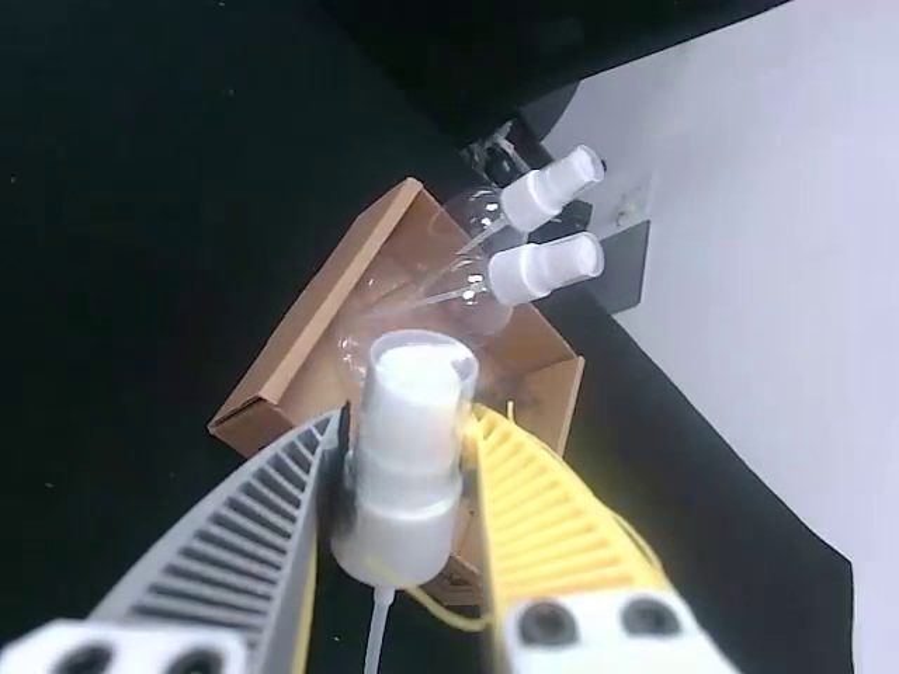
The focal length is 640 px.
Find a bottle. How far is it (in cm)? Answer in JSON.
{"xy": [467, 302], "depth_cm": 27.5}
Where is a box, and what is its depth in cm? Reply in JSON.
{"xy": [273, 386], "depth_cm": 23.7}
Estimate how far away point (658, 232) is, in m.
1.382
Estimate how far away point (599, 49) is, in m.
0.549
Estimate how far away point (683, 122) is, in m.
1.453
